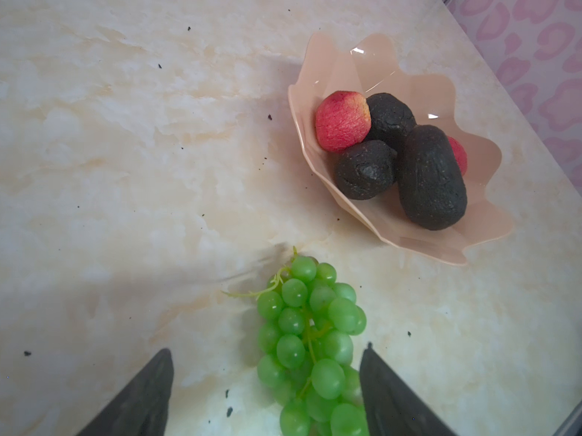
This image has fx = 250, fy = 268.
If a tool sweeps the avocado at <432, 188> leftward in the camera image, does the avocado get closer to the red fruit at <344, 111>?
yes

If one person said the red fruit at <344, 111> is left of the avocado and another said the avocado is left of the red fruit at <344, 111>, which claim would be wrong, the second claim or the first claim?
the second claim

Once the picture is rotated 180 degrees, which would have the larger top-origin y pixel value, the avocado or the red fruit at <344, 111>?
the red fruit

